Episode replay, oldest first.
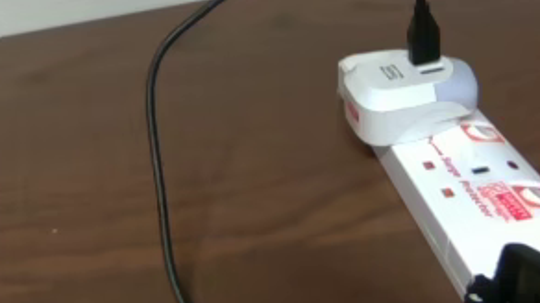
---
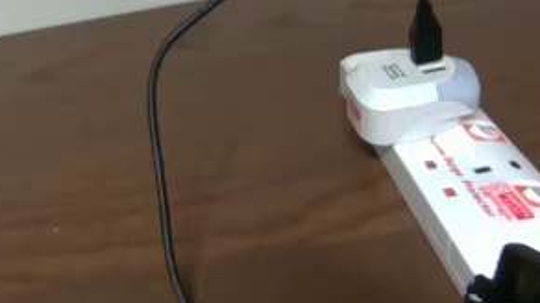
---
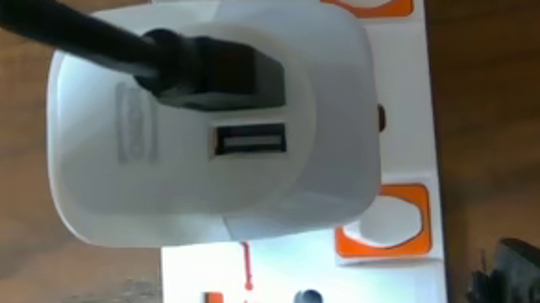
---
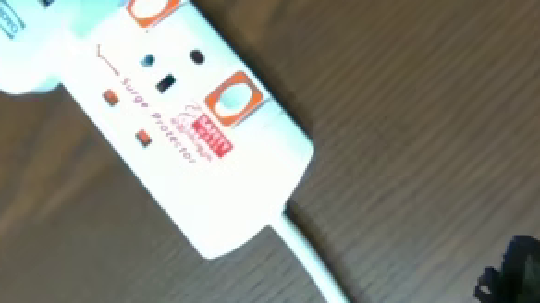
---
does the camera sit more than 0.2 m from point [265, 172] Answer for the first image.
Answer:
yes
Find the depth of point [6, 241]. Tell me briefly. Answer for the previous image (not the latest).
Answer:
Point [6, 241] sits 0.188 m from the camera.
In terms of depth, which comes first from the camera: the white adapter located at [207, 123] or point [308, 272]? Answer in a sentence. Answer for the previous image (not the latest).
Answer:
Between the white adapter located at [207, 123] and point [308, 272], the one closer to the camera is the white adapter located at [207, 123].
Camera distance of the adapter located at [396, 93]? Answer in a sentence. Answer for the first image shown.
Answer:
Seen from the camera, the adapter located at [396, 93] lies at a depth of 0.340 m.
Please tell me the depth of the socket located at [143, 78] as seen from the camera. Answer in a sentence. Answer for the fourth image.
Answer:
From where the picture was taken, the socket located at [143, 78] is about 0.251 m away.
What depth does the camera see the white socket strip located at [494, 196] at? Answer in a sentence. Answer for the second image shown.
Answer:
The white socket strip located at [494, 196] lies at roughly 0.310 m from the camera.
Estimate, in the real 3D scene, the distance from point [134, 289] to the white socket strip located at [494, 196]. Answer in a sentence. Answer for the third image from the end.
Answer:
The direct distance between point [134, 289] and the white socket strip located at [494, 196] works out to 0.182 m.
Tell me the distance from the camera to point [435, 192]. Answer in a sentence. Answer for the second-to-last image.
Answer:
Relative to the camera, point [435, 192] sits at a depth of 0.147 m.
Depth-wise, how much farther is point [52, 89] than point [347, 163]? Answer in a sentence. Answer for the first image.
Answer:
The front-to-back separation from point [347, 163] back to point [52, 89] is 0.103 m.
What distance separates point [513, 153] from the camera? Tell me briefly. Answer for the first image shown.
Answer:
The camera's distance to point [513, 153] comes out to 0.337 m.
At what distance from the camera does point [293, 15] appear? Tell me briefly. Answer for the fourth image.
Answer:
The z-distance from the camera to point [293, 15] is 0.273 m.
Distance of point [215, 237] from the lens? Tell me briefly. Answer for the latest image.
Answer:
The depth of point [215, 237] is 0.256 m.
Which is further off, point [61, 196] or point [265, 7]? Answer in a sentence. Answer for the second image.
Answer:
In terms of distance to the camera, between point [61, 196] and point [265, 7] the larger belongs to point [265, 7].
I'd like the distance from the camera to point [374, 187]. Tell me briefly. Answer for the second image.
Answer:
The scene depth at point [374, 187] is 0.353 m.
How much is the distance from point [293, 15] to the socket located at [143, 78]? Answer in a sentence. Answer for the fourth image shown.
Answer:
The estimated distance from the socket located at [143, 78] to point [293, 15] is 0.074 m.
